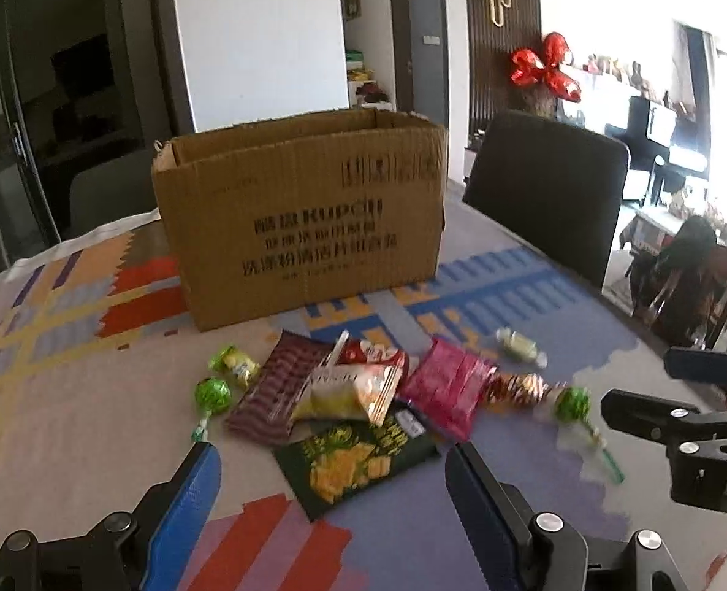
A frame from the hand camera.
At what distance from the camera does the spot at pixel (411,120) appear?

0.337 metres.

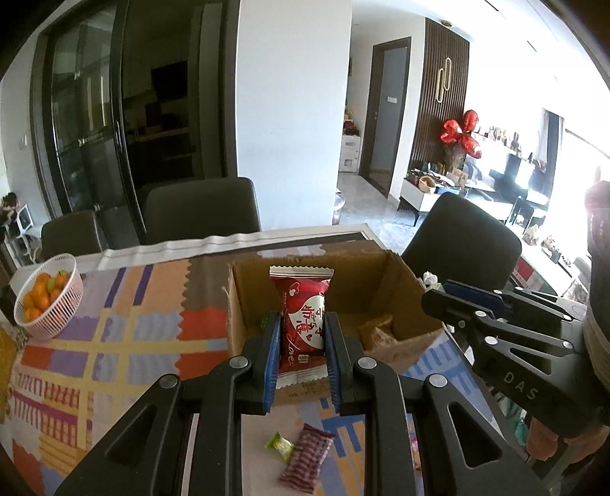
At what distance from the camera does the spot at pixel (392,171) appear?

2.525 metres.

